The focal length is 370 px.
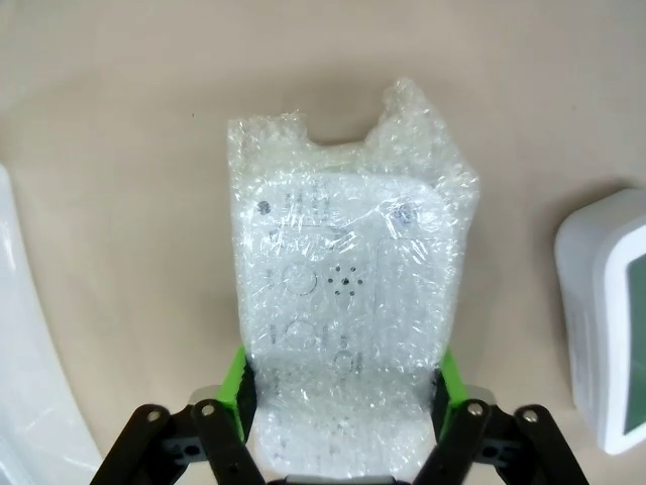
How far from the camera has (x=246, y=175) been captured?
0.111m

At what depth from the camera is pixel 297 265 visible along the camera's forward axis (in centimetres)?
11.4

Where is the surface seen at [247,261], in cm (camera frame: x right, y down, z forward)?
(-2.4, 0.3, 11.6)

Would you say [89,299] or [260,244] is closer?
[260,244]

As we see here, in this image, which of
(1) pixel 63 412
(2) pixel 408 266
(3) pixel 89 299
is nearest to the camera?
(2) pixel 408 266

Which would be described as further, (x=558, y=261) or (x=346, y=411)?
(x=558, y=261)

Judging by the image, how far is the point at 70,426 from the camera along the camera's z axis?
239mm

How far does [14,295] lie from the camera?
0.206 m

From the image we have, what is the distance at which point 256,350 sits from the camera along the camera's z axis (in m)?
0.125

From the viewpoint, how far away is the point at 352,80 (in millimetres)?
148

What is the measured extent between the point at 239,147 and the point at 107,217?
0.378 ft

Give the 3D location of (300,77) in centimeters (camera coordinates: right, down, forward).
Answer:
(-1.0, -7.7, 15.1)

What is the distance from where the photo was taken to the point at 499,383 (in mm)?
182

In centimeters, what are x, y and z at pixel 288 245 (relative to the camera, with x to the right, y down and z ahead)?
(-1.1, -0.2, 11.3)

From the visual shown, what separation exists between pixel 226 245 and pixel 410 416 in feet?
0.380

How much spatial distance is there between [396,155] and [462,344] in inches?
4.51

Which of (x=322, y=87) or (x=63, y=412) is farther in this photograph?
(x=63, y=412)

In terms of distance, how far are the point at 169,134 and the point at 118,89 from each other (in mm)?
43

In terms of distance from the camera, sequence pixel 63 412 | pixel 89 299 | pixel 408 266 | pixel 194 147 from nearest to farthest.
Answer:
pixel 408 266 → pixel 194 147 → pixel 89 299 → pixel 63 412

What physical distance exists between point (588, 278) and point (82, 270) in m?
0.272

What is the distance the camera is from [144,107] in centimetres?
16.2

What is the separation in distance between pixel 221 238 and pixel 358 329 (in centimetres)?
9.1

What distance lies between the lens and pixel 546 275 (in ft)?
0.530
